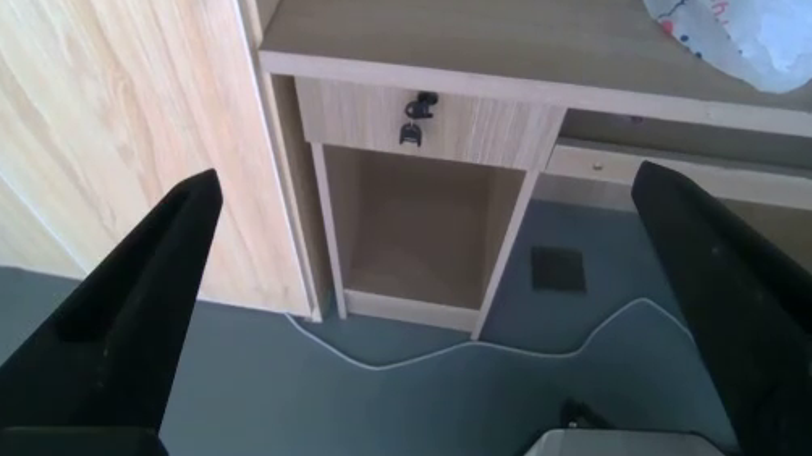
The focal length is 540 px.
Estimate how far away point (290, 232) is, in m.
0.819
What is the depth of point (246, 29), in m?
0.535
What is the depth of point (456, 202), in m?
1.163
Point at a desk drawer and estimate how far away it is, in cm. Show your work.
Position in the image: (484, 131)
Edges: (301, 111), (552, 139)
Apparent size = √((552 − 301)² + (139 − 111)²) = 253 px
True size ≈ 29.4 cm
Depth = focal length × true size ÷ apparent size = 540 × 29.4 ÷ 253 = 62.8 cm
